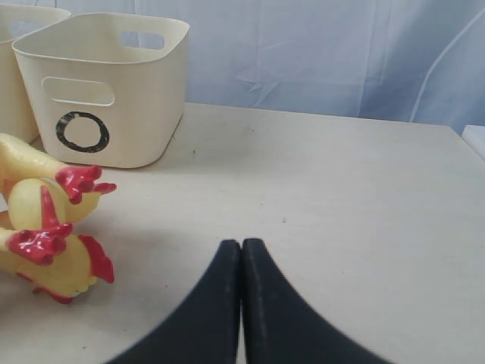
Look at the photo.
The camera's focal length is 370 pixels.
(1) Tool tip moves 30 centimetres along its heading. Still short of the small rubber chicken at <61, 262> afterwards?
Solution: no
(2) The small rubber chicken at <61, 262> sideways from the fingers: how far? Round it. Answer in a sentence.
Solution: I need to move sideways to line up with the small rubber chicken at <61, 262>, and the move is 14 centimetres to the left.
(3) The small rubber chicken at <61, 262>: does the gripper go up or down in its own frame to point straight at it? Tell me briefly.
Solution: Move the gripper down.
